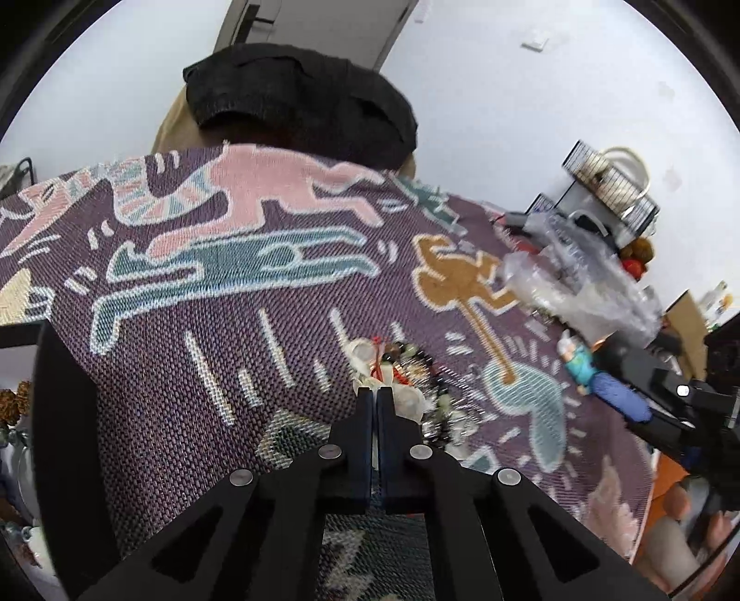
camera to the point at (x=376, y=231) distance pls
The point at (x=376, y=231) sits about 0.28 m away.
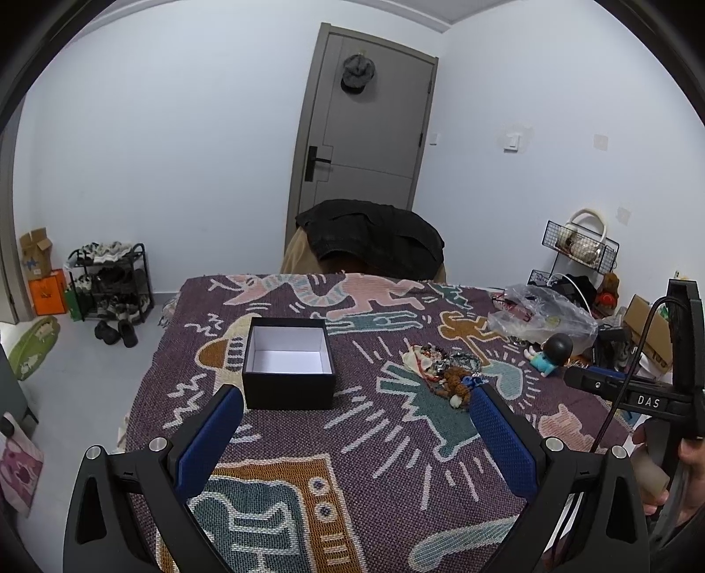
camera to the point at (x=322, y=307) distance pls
The point at (x=322, y=307) sits about 0.53 m away.
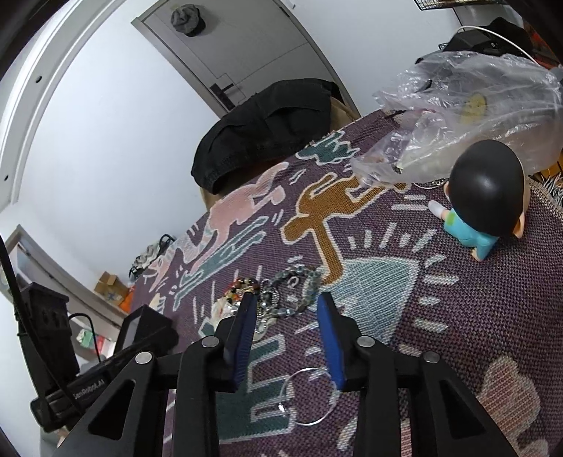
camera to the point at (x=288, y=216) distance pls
The point at (x=288, y=216) sits about 0.33 m away.
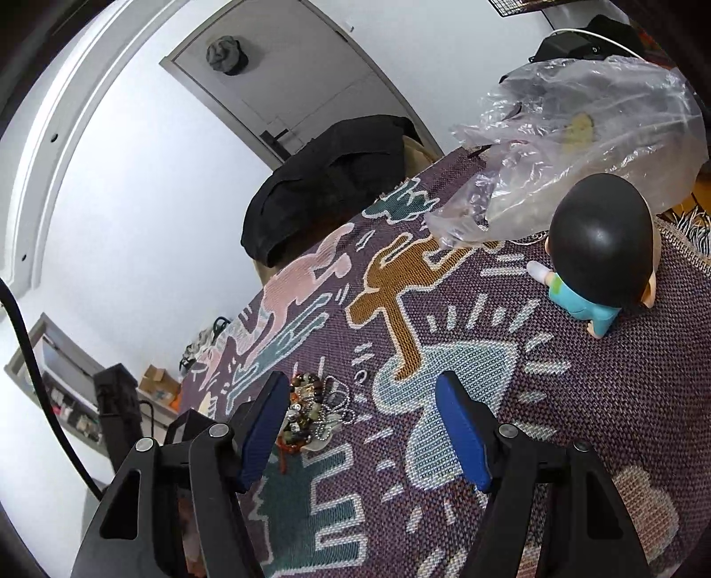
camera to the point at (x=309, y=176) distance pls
The point at (x=309, y=176) sits about 0.58 m away.
